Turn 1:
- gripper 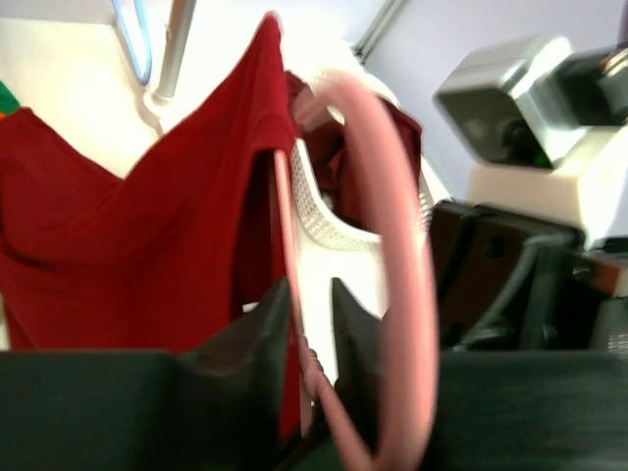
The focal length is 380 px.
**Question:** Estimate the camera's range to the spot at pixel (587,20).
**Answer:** 63.2 centimeters

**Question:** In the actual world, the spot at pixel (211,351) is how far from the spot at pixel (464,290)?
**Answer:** 9.1 centimeters

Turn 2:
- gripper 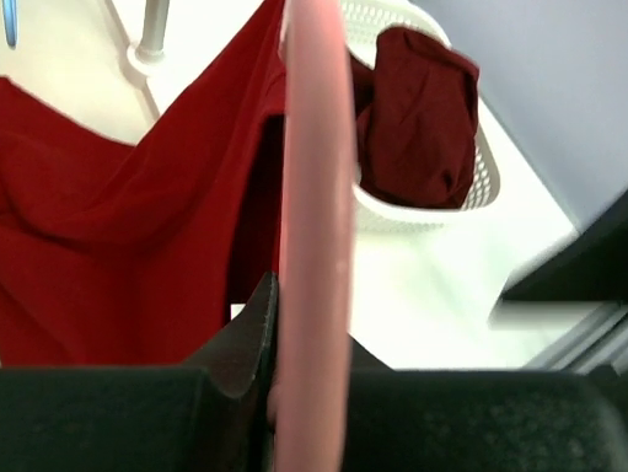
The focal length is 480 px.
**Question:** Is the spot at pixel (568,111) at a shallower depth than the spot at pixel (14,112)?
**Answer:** no

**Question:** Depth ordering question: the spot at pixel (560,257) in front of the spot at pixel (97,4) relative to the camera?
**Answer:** yes

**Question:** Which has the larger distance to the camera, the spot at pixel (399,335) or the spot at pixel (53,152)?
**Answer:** the spot at pixel (399,335)

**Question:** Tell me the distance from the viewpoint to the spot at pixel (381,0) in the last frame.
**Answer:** 66.9 centimeters

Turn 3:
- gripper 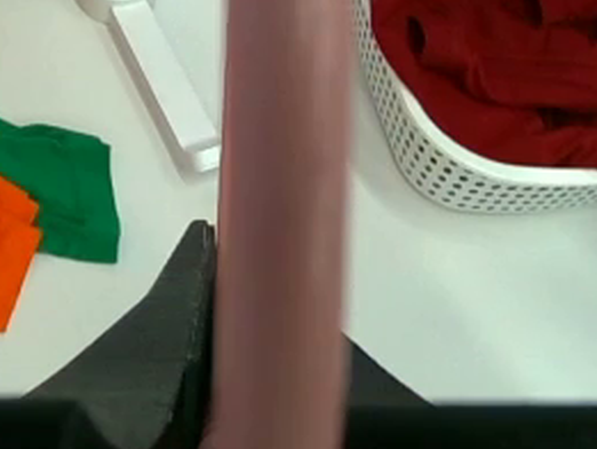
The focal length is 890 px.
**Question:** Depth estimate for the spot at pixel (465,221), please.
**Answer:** 65.8 centimeters

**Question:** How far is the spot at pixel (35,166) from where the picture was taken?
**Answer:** 57.7 centimeters

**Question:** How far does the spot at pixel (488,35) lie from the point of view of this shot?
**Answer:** 62.2 centimeters

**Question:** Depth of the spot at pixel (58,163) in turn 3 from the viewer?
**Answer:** 58.3 centimeters

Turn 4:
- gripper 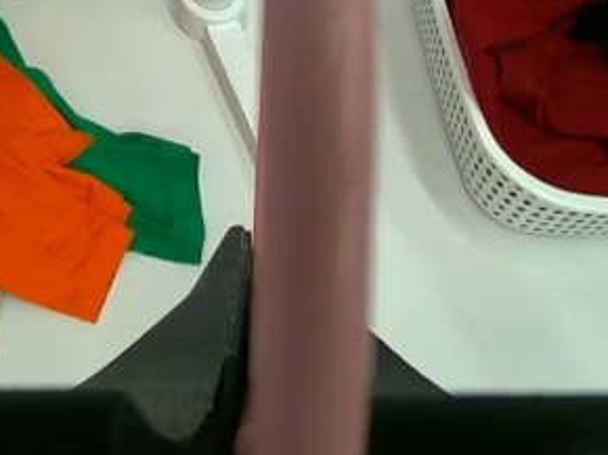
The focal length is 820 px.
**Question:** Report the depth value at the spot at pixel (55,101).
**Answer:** 58.4 centimeters

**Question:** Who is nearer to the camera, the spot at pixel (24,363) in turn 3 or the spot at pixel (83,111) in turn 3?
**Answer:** the spot at pixel (24,363) in turn 3

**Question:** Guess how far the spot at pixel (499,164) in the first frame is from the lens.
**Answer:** 15.3 centimeters

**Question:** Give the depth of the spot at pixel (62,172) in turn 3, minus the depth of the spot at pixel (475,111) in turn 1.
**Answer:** 44.4 centimeters

